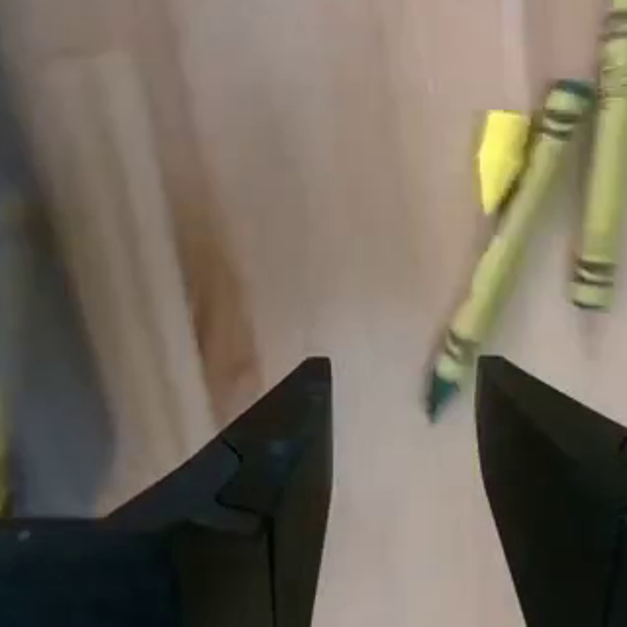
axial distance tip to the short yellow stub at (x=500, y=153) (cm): 5.9
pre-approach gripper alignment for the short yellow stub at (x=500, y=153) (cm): 2.6 to the right, then 3.1 up
